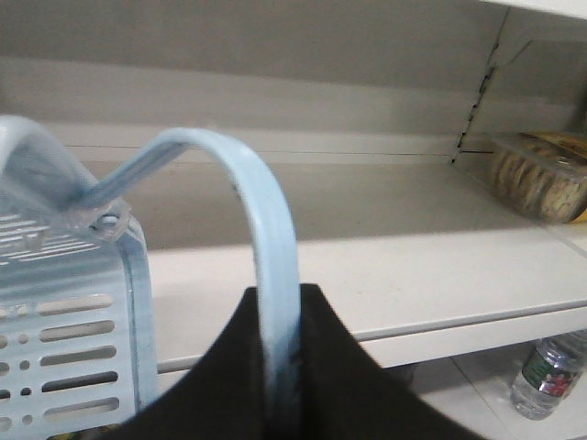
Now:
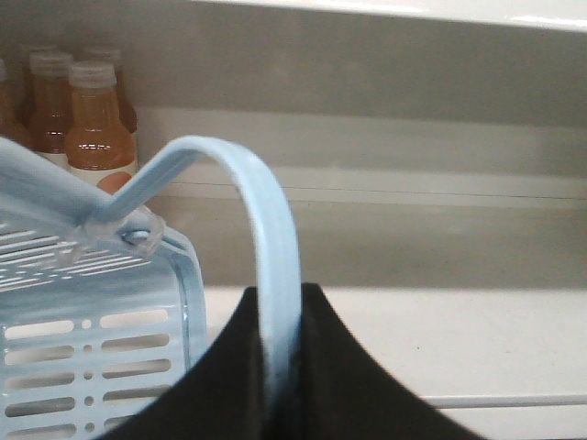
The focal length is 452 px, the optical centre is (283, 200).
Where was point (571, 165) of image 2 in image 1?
[418, 124]
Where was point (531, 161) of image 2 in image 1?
[385, 121]
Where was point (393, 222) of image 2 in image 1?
hidden
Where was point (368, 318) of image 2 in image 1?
[235, 273]
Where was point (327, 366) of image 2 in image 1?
on the gripper
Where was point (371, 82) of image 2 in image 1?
[236, 36]
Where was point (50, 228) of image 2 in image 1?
moved
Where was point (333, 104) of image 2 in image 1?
[198, 57]
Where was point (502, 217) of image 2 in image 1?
[360, 173]
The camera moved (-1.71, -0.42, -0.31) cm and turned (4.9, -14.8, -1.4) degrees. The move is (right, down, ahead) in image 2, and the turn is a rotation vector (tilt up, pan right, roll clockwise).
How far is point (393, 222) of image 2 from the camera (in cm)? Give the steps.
Match in image 1: hidden, so can't triangulate
Estimated depth ≈ 64.3 cm
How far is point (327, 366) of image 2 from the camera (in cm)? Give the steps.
Match in image 1: it moves with the camera, so can't triangulate
Estimated depth ≈ 8.2 cm
